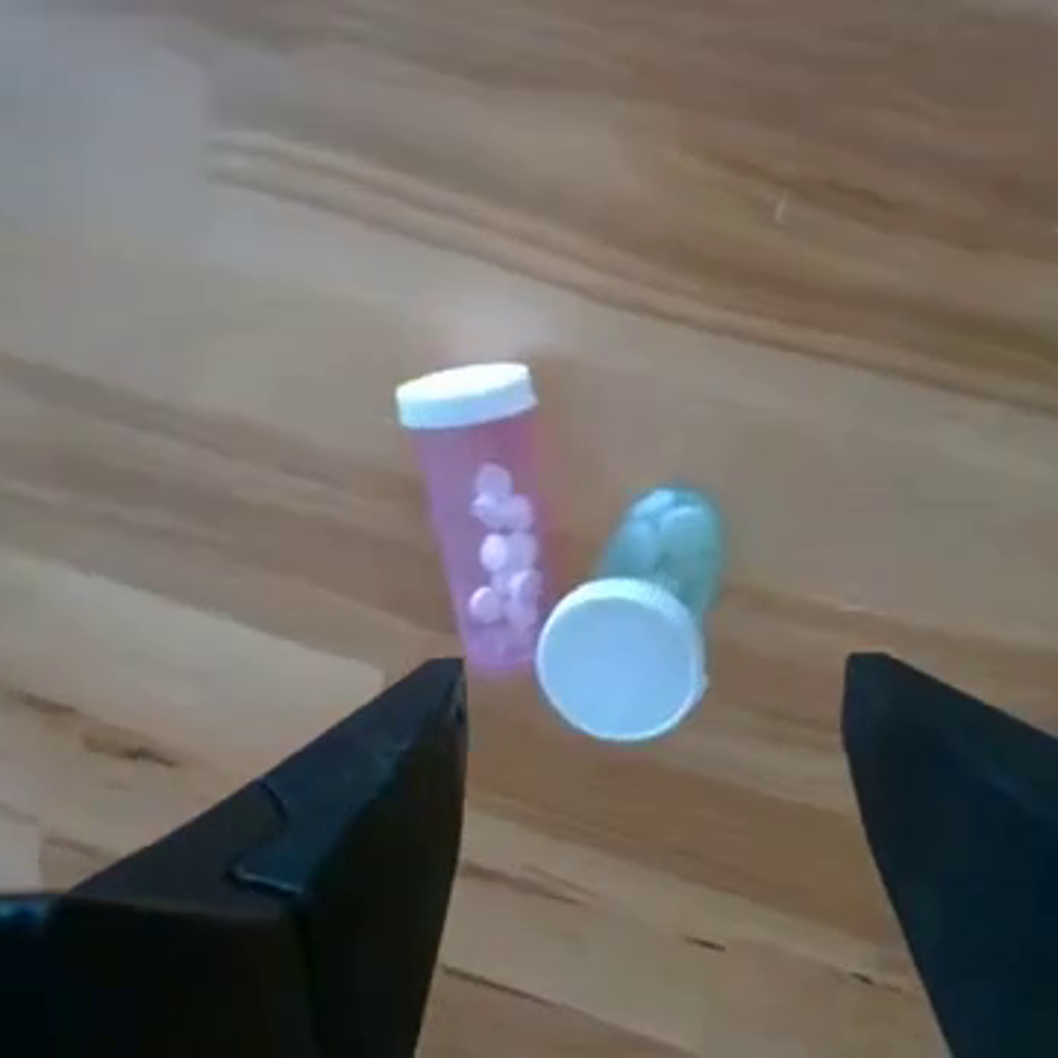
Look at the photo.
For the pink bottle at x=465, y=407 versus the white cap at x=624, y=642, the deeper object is the pink bottle.
